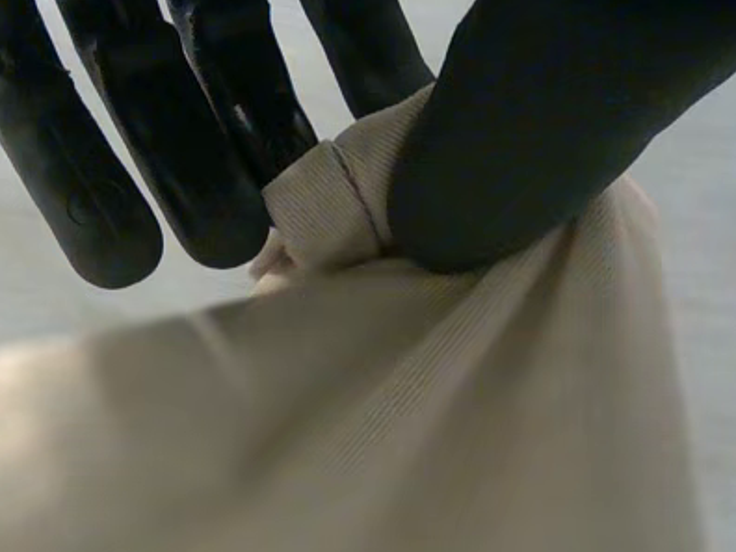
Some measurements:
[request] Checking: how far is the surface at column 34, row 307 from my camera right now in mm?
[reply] 592 millimeters.
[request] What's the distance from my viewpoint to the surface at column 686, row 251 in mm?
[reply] 793 millimeters or so.
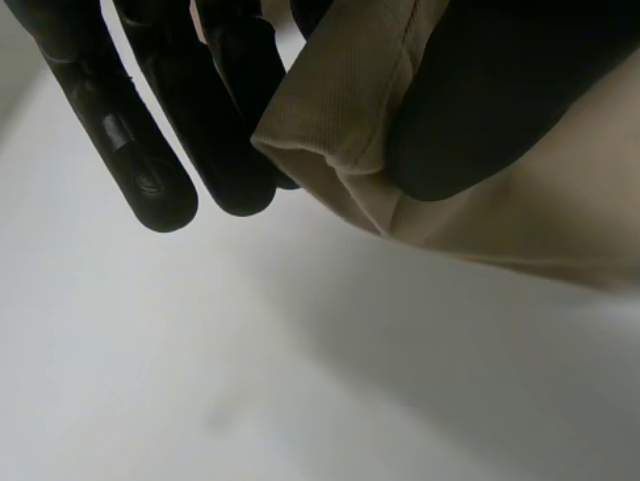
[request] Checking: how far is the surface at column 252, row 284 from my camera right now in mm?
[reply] 335 millimeters.
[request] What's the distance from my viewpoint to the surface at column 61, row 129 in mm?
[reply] 545 millimeters or so.
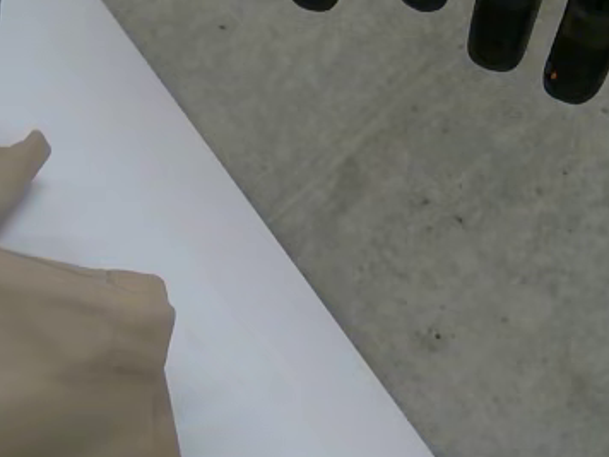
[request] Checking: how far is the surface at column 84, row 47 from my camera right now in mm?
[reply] 714 millimeters.
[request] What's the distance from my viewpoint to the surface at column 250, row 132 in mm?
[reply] 764 millimeters or so.
